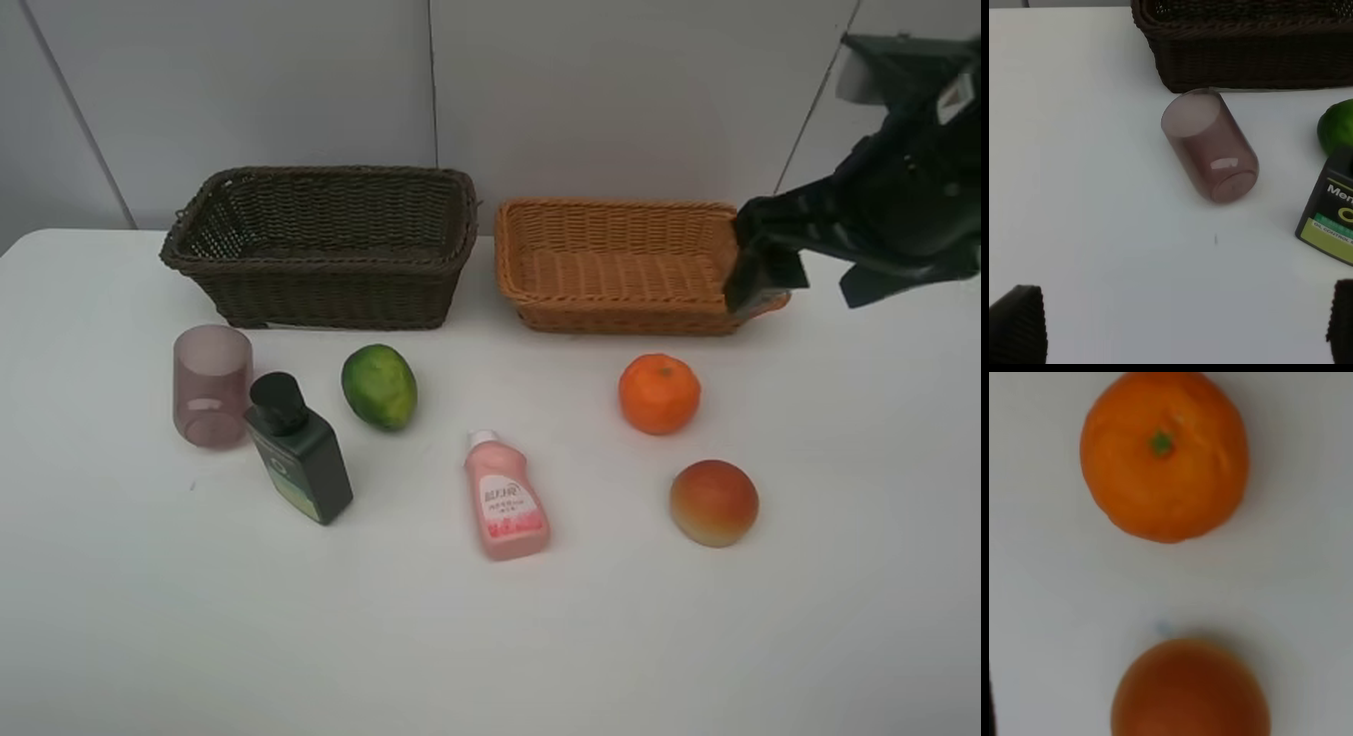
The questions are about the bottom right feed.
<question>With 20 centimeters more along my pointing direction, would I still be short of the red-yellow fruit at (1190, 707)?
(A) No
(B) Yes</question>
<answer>A</answer>
